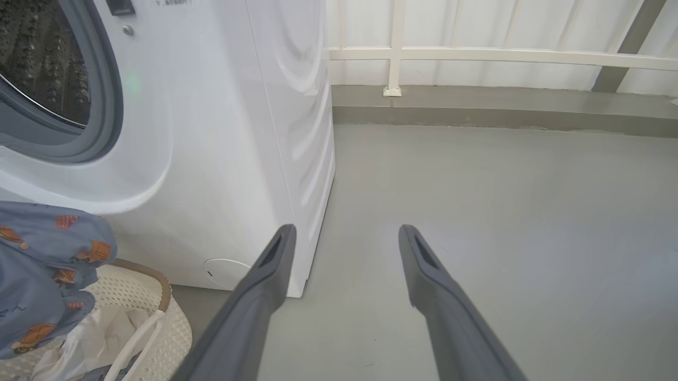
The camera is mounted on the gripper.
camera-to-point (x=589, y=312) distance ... 424 millimetres
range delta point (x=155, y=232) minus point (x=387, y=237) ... -199 millimetres
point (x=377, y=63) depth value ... 1018 millimetres
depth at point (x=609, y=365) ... 360 millimetres
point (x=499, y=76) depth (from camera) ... 1036 millimetres
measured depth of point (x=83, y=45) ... 226 millimetres
